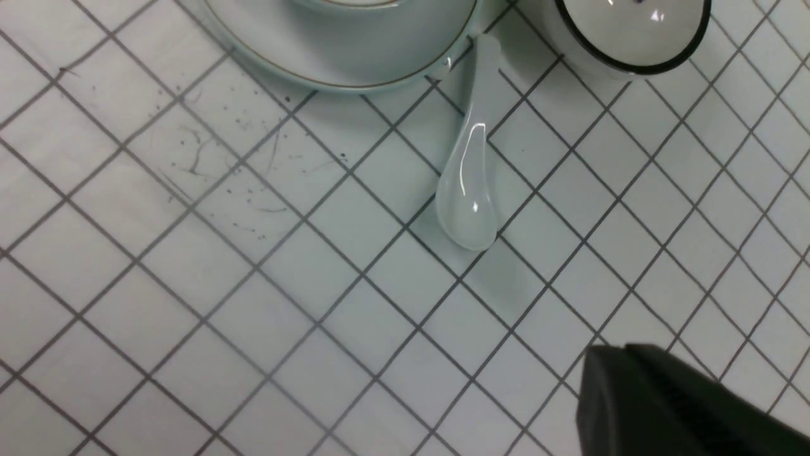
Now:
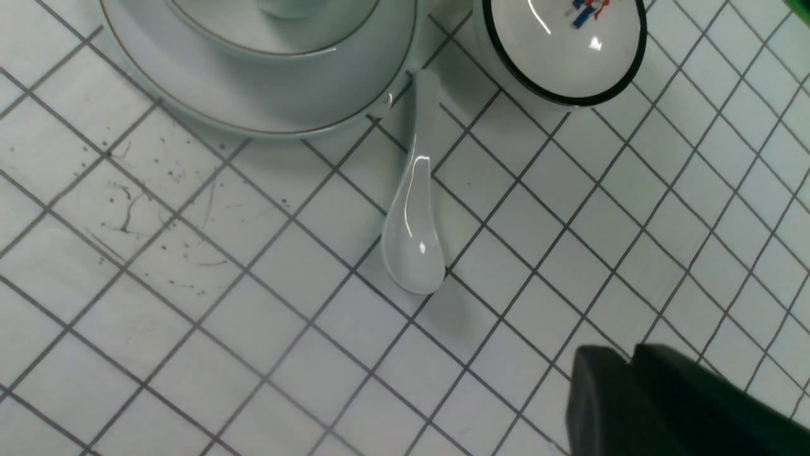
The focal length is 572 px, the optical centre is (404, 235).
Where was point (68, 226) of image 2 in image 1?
[141, 164]
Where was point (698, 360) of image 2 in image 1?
[744, 344]
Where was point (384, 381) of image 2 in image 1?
[430, 337]
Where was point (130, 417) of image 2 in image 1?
[190, 350]
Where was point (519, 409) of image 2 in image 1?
[561, 376]
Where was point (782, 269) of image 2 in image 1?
out of view
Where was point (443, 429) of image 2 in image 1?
[486, 388]
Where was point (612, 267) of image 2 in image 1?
[662, 243]
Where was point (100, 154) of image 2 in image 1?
[173, 98]
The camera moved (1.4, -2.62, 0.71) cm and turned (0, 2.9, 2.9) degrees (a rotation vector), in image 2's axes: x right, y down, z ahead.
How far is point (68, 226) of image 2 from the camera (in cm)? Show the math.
Match in image 1: (141, 164)
Lens distortion: small
Without the rotation = (141, 164) rotated by (0, -2.9, -2.9) degrees = (102, 177)
Disparity in y = 177 − 226 = -49 px
Pixels from centre = 177 − 235 = -58 px
Depth = (focal length × move down − pixels from centre × move ahead) / disparity = (572 × (-2.62) − (-58) × 0.71) / (-49) = (-1498.64 − (-41.18)) / (-49) = -1457.46 / (-49) = 29.7 cm
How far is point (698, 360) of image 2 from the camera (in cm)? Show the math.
Match in image 1: (744, 344)
Lens distortion: small
Without the rotation = (744, 344) rotated by (0, -2.9, -2.9) degrees = (711, 325)
Disparity in y = 325 − 360 = -35 px
Pixels from centre = 325 − 235 = 90 px
Depth = (focal length × move down − pixels from centre × move ahead) / disparity = (572 × (-2.62) − 90 × 0.71) / (-35) = (-1498.64 − 63.9) / (-35) = -1562.54 / (-35) = 44.6 cm
